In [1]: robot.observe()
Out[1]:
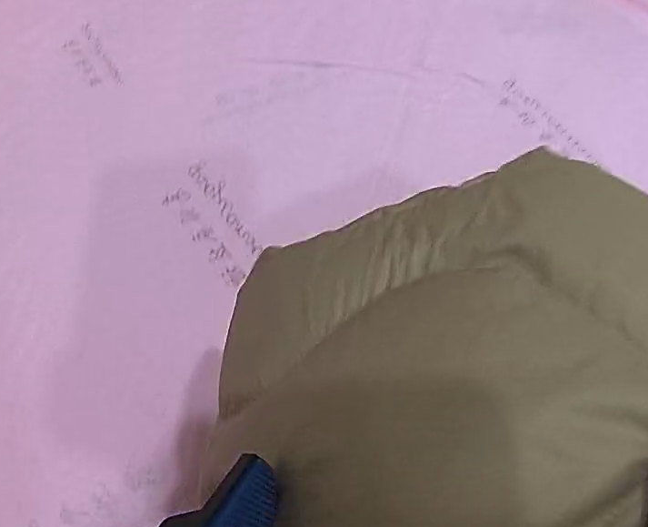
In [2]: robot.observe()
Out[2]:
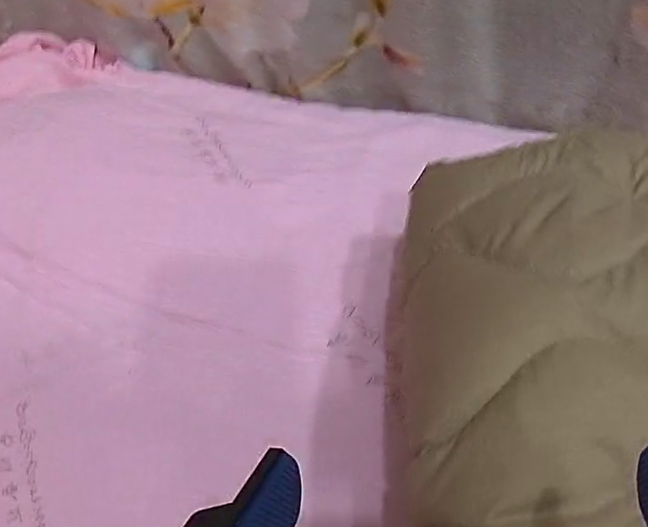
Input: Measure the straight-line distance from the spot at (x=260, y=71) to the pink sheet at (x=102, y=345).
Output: 11.9 inches
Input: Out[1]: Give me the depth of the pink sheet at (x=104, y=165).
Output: 12.7 inches
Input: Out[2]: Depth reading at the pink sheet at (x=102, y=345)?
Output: 12.5 inches
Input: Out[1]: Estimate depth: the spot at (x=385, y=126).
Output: 13.6 inches
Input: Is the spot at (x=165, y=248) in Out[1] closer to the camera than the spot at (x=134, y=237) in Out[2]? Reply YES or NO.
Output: YES
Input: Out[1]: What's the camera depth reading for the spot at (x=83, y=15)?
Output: 16.6 inches
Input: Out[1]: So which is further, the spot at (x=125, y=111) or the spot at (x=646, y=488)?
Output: the spot at (x=125, y=111)
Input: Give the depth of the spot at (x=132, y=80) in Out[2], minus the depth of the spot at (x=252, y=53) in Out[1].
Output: 4.7 inches
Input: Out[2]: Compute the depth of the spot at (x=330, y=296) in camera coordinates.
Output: 13.8 inches
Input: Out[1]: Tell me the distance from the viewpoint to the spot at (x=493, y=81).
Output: 14.7 inches
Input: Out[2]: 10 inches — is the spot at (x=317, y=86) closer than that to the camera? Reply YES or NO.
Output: NO
